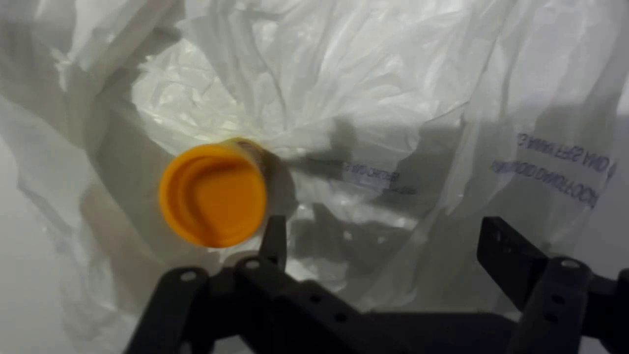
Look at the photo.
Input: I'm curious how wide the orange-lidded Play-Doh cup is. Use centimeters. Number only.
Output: 5.1
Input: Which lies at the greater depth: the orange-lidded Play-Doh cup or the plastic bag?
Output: plastic bag
